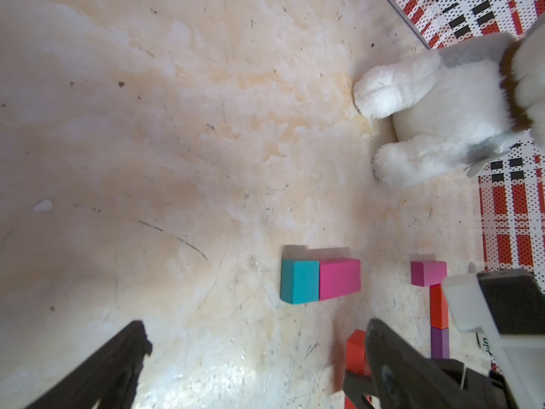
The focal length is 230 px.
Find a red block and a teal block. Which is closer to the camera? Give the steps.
Red block: at (438, 300), depth ≈ 33.8 cm
Teal block: at (299, 280), depth ≈ 17.5 cm
Comparison: 17.5 < 33.8
Closer: teal block
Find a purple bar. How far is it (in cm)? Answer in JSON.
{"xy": [440, 348], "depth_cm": 32.7}
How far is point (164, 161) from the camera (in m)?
0.138
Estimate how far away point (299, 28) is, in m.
0.217
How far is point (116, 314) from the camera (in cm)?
11.9
